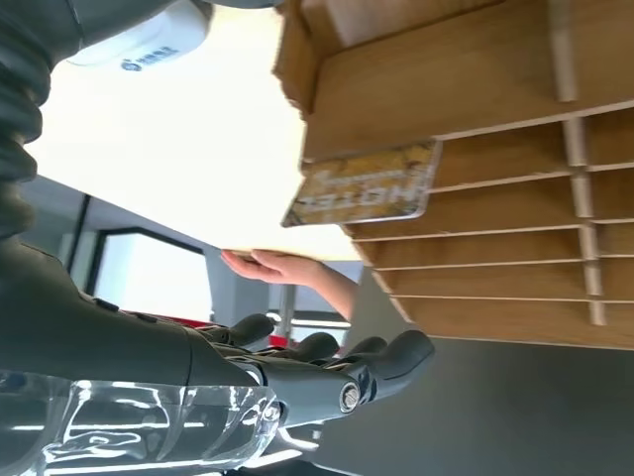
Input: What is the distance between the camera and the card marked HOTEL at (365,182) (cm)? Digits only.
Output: 16.5
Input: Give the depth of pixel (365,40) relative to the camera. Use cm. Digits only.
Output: 19.7
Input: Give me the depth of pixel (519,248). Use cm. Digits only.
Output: 20.4
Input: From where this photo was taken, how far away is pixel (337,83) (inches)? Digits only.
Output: 7.8
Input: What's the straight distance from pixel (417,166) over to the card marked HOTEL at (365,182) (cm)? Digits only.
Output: 2.0
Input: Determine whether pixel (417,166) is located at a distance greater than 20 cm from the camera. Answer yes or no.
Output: No
